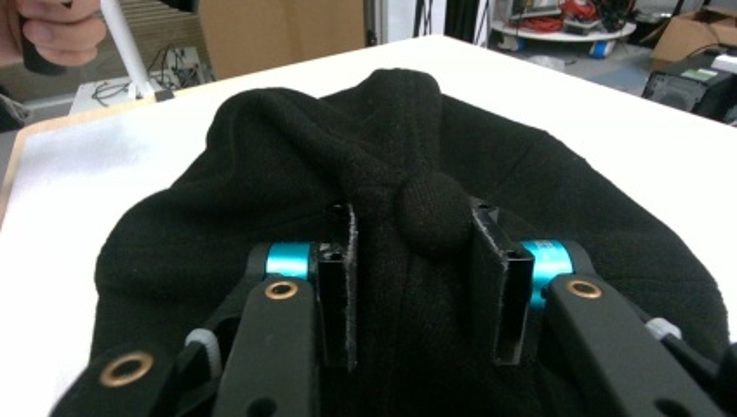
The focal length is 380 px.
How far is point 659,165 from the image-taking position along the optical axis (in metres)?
0.273

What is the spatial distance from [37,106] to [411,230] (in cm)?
284.4

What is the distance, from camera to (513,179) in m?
0.165

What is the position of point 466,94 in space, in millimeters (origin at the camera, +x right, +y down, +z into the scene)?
(102, -118, 392)

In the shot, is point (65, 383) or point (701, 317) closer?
point (701, 317)

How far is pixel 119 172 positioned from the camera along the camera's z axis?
30.2 cm

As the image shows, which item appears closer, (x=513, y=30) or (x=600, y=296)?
(x=600, y=296)

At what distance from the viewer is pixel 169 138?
1.143 feet

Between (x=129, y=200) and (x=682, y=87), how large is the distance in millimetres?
1523

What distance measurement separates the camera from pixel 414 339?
0.081m

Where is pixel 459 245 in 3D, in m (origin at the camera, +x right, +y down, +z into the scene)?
(0.022, 0.009, 0.090)

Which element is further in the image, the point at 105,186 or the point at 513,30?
the point at 513,30

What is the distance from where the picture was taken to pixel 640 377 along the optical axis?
49mm

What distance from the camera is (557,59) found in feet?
7.630

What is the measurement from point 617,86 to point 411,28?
1.198m

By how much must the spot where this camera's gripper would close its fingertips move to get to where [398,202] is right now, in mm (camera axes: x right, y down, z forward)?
(-1, -8, -18)

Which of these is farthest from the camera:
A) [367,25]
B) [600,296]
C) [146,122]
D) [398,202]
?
[367,25]

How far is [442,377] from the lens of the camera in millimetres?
79

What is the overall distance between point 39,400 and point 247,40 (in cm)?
161.3

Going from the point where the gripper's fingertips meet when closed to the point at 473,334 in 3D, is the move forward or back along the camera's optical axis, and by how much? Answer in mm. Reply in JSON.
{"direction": "back", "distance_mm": 28}

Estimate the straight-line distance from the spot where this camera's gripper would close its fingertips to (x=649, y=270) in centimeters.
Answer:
7.9

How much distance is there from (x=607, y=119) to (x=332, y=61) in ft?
1.111

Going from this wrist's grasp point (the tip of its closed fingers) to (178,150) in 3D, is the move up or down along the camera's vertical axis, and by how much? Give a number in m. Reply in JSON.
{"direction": "up", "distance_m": 0.057}

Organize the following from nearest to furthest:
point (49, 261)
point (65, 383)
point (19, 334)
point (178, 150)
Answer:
1. point (65, 383)
2. point (19, 334)
3. point (49, 261)
4. point (178, 150)

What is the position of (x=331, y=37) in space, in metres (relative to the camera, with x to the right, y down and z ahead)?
(-0.165, -0.764, 1.685)

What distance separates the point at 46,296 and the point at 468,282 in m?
0.227

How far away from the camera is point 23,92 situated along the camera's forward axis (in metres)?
2.095
